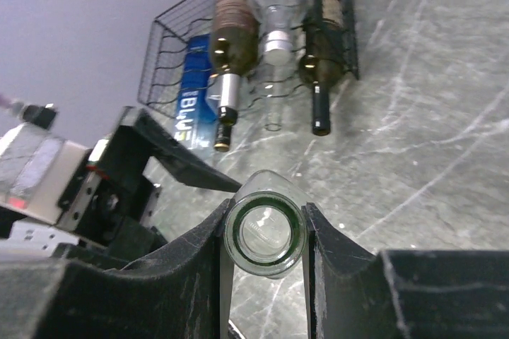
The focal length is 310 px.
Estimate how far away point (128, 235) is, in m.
0.26
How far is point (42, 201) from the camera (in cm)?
19.0
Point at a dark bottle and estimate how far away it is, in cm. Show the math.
Position in the image: (233, 38)
Endpoints: (211, 62), (255, 63)
Size in the image = √((255 − 211)² + (63 − 62)²) = 44 px
Physical size ≈ 6.5 cm
Distance = focal length × physical size ÷ size in the image = 310 × 6.5 ÷ 44 = 45.8 cm
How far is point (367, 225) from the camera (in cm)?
41.7
